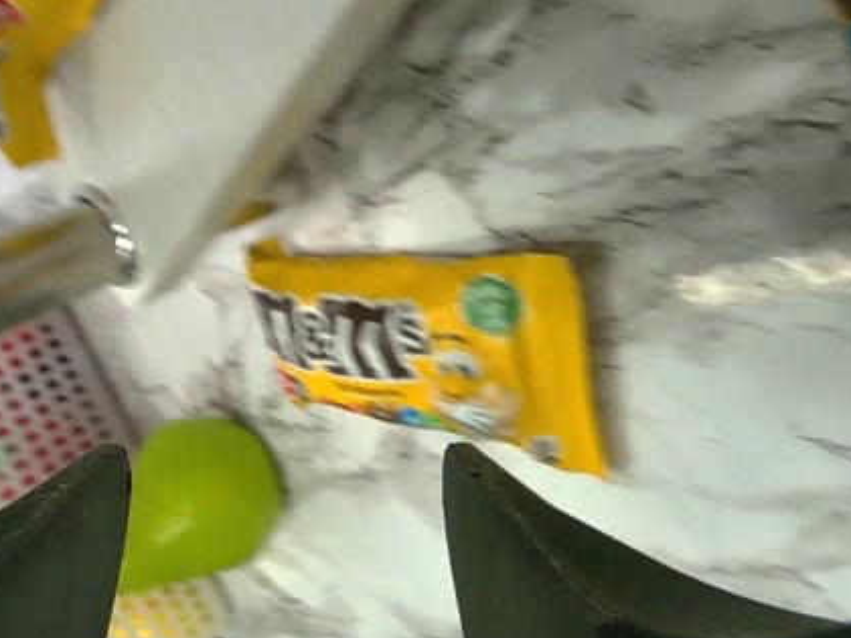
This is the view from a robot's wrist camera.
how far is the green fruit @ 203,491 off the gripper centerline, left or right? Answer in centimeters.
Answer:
left 4.1
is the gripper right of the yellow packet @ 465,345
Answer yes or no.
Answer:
no
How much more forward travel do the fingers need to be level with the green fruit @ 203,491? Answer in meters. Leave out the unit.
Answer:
0.094
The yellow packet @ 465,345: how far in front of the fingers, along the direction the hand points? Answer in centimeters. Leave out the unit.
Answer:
5.5
